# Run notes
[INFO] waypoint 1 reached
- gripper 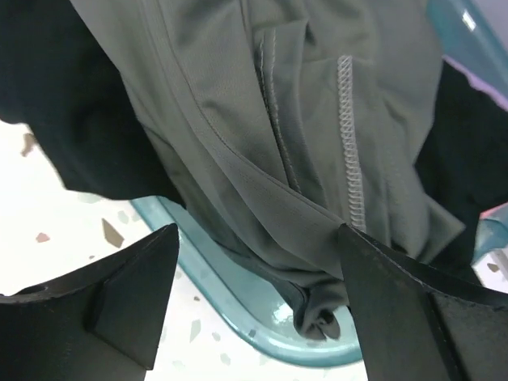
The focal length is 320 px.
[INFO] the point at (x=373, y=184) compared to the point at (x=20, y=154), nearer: The point at (x=373, y=184)
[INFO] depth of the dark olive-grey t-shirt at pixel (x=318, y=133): 6.3 in
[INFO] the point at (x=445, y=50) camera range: 8.7 in
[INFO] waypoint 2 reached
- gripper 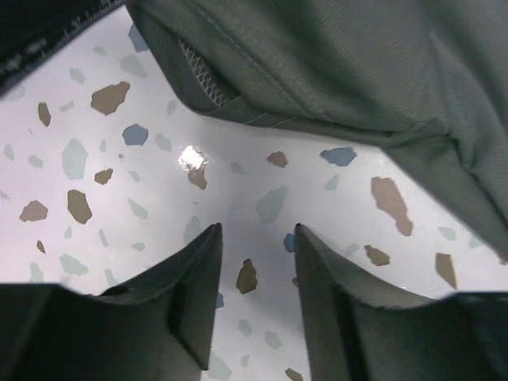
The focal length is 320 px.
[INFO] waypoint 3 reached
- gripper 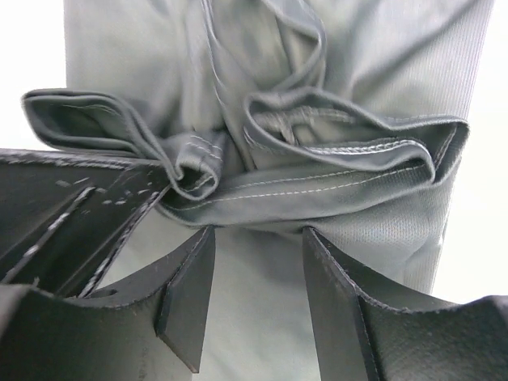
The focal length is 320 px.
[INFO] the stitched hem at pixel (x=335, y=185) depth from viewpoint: 5.4 in
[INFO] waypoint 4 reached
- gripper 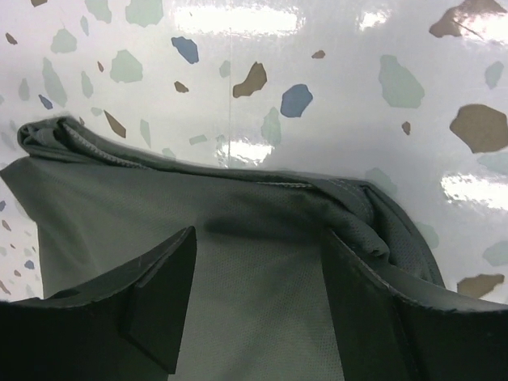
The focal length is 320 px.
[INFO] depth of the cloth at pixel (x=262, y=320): 7.2 in
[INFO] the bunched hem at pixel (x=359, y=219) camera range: 5.3 in
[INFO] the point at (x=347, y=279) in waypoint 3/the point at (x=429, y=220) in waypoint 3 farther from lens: The point at (x=429, y=220) in waypoint 3
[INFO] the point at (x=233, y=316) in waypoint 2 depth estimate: 6.8 in
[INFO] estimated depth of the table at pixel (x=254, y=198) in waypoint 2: 6.4 in
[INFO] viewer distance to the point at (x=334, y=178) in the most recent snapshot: 5.6 in
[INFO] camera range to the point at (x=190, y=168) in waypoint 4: 6.7 in
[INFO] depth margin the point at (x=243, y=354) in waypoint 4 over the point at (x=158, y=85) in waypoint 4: 1.5 in
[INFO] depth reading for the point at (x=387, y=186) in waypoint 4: 5.3 in
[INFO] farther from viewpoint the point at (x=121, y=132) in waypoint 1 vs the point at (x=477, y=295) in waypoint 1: The point at (x=121, y=132) in waypoint 1
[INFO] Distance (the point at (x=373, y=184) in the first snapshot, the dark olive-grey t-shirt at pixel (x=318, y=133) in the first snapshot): 1.5 in
